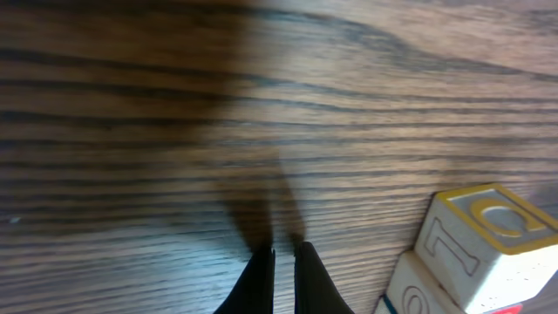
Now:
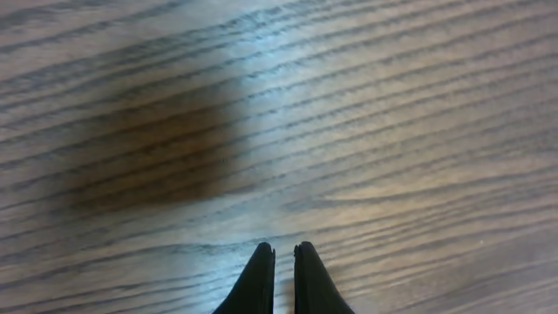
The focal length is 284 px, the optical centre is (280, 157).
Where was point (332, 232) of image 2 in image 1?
[544, 84]
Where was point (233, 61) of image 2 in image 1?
out of view
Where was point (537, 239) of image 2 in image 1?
out of view
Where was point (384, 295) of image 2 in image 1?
[528, 188]
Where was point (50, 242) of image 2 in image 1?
out of view
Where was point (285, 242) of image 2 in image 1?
[490, 79]
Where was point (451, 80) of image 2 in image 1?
out of view
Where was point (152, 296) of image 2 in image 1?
[292, 110]
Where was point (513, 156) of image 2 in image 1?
out of view
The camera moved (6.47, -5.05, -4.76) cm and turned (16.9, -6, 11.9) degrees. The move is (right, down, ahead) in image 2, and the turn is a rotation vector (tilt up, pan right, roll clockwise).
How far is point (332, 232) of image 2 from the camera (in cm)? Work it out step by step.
In image 1: (544, 84)
Lens distortion: small
Corrected for the turn = (544, 84) rotated by (-16.9, 6, -11.9) degrees = (572, 108)
Parallax in x = 572 - 332 = 240 px
Pixels from centre = 572 - 280 = 292 px
Depth = (focal length * move right - pixels from centre * move ahead) / parallax = (284 * 6.47 - 292 * (-4.76)) / 240 = (1837.48 - (-1389.92)) / 240 = 3227.4 / 240 = 13.4 cm
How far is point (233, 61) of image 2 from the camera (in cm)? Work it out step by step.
In image 1: out of view, so can't triangulate
Depth ≈ 10.9 cm
